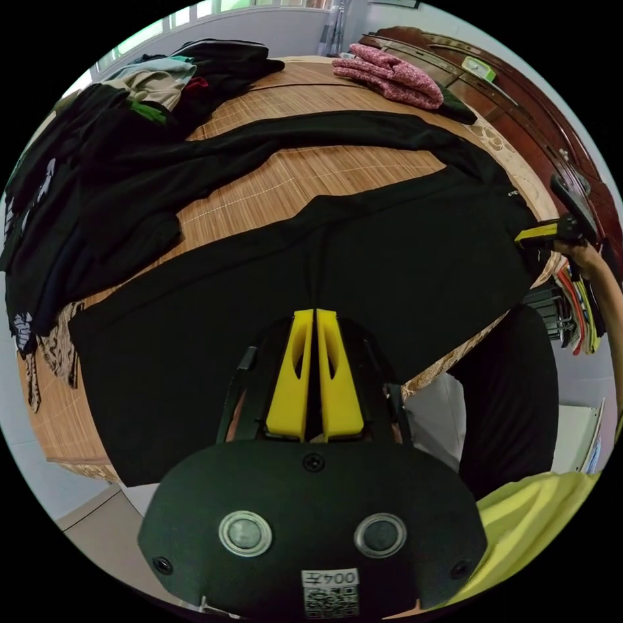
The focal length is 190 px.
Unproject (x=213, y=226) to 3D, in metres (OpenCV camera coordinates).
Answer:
(-0.114, -0.099, 0.187)

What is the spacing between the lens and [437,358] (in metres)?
0.17

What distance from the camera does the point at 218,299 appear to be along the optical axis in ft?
0.53

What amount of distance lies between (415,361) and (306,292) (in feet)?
0.42

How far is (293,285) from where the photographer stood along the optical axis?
171mm

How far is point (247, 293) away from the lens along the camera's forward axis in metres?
0.17

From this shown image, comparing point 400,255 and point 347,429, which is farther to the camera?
point 400,255

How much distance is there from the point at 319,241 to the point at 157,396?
22.8 cm

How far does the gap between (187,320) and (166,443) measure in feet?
0.45

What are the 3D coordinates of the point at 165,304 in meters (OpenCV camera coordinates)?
(-0.148, -0.008, 0.155)

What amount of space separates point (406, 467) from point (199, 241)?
0.25 metres

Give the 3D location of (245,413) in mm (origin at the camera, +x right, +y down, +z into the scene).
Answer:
(-25, 39, 62)

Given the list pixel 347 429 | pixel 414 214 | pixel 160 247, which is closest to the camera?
pixel 347 429

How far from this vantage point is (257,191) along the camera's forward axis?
202 mm

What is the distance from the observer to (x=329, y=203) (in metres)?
0.19

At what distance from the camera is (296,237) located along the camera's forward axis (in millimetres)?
182

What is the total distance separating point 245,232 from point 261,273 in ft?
0.18

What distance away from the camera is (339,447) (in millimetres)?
47

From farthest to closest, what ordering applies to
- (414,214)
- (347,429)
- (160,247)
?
(414,214), (160,247), (347,429)

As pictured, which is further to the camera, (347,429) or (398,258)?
(398,258)

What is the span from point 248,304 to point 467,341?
0.27m

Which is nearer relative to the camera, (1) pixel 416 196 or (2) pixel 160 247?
(2) pixel 160 247

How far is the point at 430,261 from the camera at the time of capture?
19.2 cm
